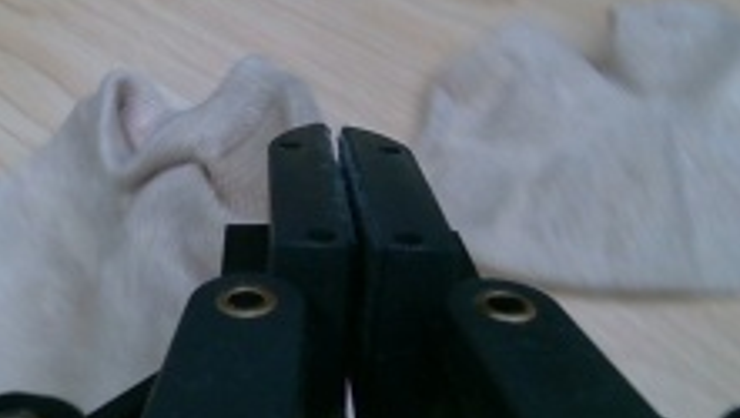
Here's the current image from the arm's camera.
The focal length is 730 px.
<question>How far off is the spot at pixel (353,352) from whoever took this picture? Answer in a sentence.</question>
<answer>As far as I can tell, the spot at pixel (353,352) is 8.4 centimetres from the camera.</answer>
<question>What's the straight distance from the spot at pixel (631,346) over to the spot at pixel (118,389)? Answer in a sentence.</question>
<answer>Between the spot at pixel (631,346) and the spot at pixel (118,389), the distance is 12.0 centimetres.</answer>
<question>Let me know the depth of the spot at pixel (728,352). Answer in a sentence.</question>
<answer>The camera sees the spot at pixel (728,352) at a depth of 18.8 centimetres.</answer>
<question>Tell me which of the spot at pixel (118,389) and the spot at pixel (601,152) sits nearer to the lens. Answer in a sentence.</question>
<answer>Comparing the spot at pixel (118,389) with the spot at pixel (601,152), the nearer to the camera is the spot at pixel (118,389).</answer>
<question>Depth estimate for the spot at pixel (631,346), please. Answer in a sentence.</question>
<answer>The estimated depth of the spot at pixel (631,346) from the camera is 18.5 centimetres.</answer>
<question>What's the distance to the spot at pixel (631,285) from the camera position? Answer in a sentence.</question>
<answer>As far as I can tell, the spot at pixel (631,285) is 19.3 centimetres from the camera.</answer>
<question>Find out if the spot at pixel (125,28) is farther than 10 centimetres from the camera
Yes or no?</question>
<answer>yes</answer>
